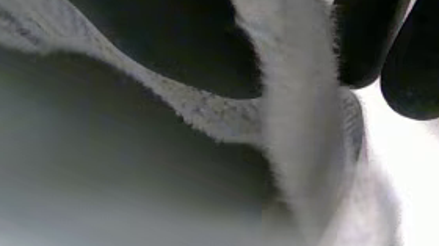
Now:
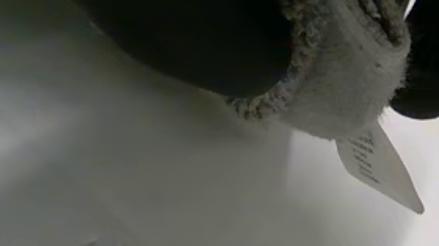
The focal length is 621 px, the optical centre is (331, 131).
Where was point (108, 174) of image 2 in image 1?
out of view
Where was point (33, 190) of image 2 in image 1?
out of view
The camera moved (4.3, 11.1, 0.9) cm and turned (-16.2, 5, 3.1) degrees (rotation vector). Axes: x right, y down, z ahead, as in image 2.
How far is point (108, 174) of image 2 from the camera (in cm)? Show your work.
Match in image 1: out of view, so can't triangulate
Depth by eye ≈ 16.4 cm
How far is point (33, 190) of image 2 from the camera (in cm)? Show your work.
Match in image 1: out of view, so can't triangulate
Depth by eye ≈ 14.7 cm
